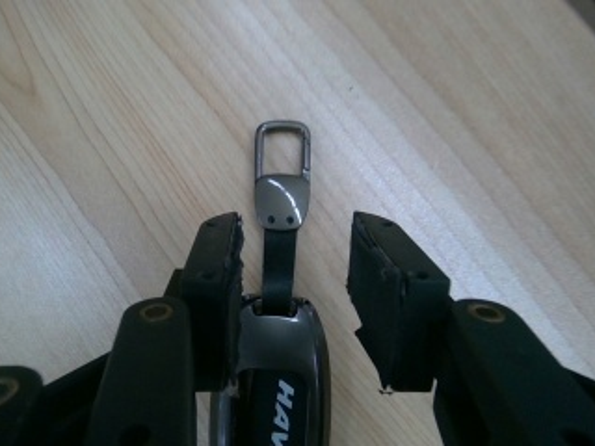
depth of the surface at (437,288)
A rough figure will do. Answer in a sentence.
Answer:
The z-distance from the camera to the surface at (437,288) is 75 mm.
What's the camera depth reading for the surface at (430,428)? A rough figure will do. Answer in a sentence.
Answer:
The depth at the surface at (430,428) is 153 mm.
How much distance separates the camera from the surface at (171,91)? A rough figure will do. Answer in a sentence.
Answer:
By my estimate, the surface at (171,91) is 160 mm from the camera.
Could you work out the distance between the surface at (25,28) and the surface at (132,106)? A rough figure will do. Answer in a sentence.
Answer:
Going straight from the surface at (25,28) to the surface at (132,106) covers 60 mm.
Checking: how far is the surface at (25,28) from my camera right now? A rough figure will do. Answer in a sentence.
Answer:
By my estimate, the surface at (25,28) is 161 mm from the camera.
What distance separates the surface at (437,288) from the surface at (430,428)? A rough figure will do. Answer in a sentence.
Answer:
Measured in 3D, the distance from the surface at (437,288) to the surface at (430,428) is 104 mm.
